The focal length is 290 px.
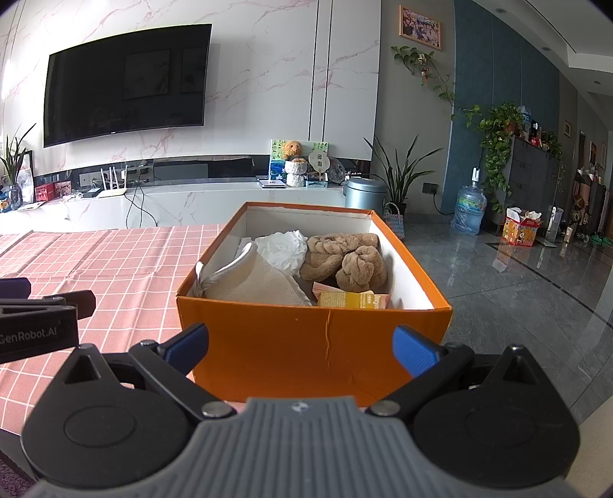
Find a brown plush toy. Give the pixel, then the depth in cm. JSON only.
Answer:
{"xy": [345, 261], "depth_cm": 36.6}

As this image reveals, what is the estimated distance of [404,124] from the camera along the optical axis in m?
1.95

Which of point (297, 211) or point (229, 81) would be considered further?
point (229, 81)

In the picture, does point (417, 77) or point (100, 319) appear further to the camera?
point (417, 77)

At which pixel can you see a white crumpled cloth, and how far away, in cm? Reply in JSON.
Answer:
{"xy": [284, 249], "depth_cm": 40.3}

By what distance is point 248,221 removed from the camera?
45.6 cm

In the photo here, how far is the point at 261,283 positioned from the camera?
0.28 metres

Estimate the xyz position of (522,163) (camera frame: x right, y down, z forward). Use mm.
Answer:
(2053, -878, 1972)

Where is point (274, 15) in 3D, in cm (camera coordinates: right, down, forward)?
(-18.0, -162.7, 140.2)

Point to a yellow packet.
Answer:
(356, 301)

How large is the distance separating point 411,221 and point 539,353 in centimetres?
160.8

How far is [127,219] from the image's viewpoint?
150.1cm

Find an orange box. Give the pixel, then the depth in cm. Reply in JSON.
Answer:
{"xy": [314, 341], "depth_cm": 21.0}

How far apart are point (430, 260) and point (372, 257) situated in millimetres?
1460

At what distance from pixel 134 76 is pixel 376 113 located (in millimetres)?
1691

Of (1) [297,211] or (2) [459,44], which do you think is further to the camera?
(2) [459,44]

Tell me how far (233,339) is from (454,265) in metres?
1.69

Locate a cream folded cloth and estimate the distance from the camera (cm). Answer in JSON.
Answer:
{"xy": [257, 284], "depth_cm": 27.3}

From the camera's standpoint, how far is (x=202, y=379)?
228mm

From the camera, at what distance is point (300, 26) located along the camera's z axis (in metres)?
1.48

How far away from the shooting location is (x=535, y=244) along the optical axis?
213.0cm

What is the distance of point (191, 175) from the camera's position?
1.75 metres
